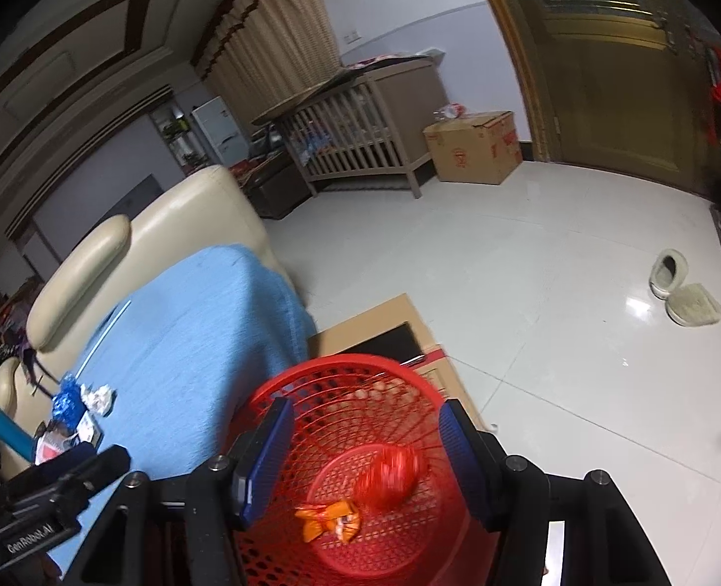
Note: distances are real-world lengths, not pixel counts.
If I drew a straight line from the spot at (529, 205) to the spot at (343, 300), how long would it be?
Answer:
40.9 inches
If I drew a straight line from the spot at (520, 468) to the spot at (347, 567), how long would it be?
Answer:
11.3 inches
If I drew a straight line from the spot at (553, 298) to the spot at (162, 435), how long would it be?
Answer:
42.1 inches
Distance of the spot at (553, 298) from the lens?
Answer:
34.6 inches
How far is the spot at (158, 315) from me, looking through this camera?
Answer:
18.6 inches
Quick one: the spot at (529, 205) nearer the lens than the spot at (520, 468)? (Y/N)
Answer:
N
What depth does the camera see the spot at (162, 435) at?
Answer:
8.9 inches
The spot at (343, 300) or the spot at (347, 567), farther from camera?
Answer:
the spot at (343, 300)
